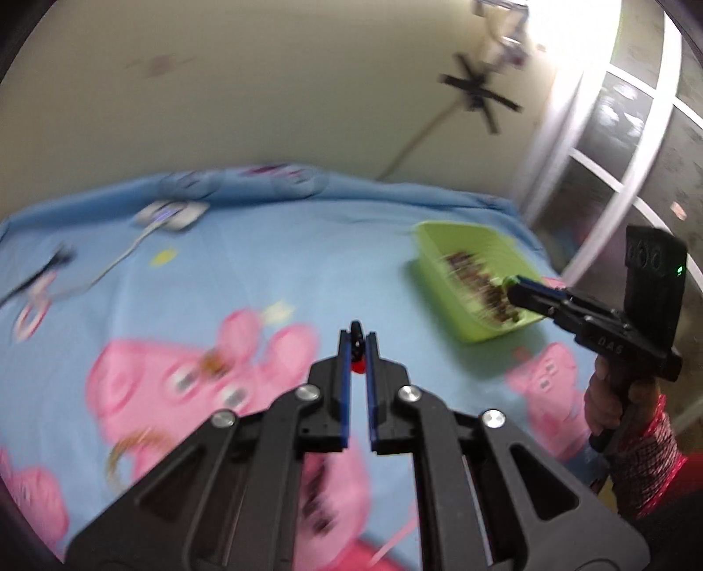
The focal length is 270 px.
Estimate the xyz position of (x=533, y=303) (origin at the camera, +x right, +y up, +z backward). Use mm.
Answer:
(136, -19, -173)

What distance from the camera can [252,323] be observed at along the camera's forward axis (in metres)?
0.23

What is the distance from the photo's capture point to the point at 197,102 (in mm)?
245

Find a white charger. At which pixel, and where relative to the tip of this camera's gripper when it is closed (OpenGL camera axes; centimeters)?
[172,215], offset (-23.6, 11.7, -15.6)

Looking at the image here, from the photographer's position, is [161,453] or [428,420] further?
[161,453]

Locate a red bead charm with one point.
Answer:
(358, 366)

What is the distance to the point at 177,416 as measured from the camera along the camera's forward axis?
14.9 centimetres

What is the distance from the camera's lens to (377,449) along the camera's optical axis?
2.65 inches

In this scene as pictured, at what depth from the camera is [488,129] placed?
439 millimetres

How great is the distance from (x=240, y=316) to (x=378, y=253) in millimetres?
188

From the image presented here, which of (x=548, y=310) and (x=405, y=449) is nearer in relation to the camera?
(x=405, y=449)

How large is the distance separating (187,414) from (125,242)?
233mm

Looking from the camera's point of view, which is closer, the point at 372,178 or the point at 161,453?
the point at 161,453

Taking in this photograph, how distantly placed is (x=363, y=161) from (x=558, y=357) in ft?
1.37

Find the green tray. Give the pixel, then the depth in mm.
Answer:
(472, 258), 372 mm

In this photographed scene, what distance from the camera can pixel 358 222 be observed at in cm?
38.1

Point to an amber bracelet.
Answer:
(127, 443)

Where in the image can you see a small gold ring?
[213,362]

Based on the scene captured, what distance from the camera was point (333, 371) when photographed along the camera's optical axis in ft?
0.30

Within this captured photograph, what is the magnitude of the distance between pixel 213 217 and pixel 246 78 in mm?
188

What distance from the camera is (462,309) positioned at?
0.817ft

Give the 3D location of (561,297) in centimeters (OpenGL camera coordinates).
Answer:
(16.2, -1.4, -16.7)
